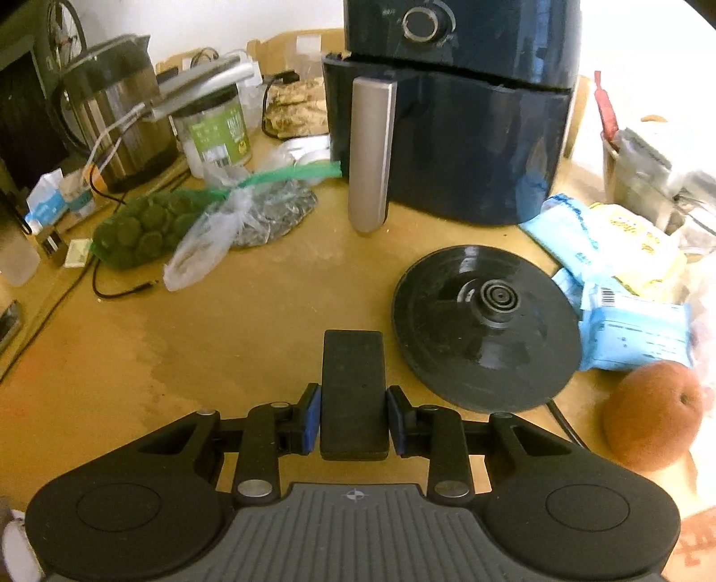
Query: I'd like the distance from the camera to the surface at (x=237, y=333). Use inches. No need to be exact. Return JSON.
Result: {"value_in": 10}
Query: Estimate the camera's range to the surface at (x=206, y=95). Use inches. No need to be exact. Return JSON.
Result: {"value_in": 13}
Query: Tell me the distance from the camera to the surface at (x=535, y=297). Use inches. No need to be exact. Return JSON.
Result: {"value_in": 9}
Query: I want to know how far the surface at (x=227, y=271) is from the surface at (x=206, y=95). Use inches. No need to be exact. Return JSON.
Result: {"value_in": 10}
